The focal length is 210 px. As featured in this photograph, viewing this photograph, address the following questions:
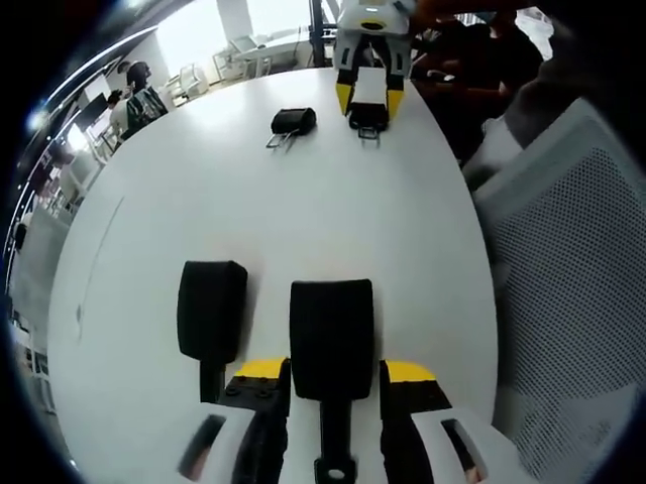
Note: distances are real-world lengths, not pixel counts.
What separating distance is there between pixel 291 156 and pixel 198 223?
12.3 cm

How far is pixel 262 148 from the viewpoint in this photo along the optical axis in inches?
8.92

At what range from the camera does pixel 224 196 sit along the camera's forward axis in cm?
19.8

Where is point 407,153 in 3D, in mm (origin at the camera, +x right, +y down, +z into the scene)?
(81, -114, 206)

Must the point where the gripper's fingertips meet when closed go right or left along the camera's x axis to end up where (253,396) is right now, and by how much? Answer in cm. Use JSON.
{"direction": "left", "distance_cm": 3.3}

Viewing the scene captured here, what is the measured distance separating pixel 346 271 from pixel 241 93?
0.474 m

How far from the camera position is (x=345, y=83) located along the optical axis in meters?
0.204

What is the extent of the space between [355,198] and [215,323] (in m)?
0.150

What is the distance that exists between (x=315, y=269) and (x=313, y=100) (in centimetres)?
29.1

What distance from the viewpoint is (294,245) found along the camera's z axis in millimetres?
168

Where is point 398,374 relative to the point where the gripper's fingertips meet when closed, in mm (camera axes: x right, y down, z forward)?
(25, -7, -34)

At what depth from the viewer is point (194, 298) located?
4.94 inches

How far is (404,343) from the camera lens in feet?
0.432

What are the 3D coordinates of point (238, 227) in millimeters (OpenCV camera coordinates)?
(-86, -27, 179)

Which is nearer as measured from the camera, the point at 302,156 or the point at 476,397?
the point at 476,397

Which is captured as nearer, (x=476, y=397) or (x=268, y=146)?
(x=476, y=397)

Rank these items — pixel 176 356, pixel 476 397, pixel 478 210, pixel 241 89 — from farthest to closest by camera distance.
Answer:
1. pixel 241 89
2. pixel 478 210
3. pixel 176 356
4. pixel 476 397

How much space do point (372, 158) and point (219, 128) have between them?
26.3cm

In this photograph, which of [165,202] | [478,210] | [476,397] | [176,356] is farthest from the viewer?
[165,202]

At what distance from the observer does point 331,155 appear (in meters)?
0.210

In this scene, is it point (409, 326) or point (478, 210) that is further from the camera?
point (478, 210)

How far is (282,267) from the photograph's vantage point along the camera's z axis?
0.526 ft

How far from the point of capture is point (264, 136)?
0.239 m

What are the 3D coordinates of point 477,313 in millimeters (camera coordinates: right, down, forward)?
(111, 43, 134)

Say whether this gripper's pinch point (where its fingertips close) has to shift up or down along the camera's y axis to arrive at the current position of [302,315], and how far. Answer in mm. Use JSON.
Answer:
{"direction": "up", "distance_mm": 29}

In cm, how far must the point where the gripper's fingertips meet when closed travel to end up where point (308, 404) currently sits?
4.5

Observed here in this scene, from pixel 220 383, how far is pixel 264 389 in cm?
8.5
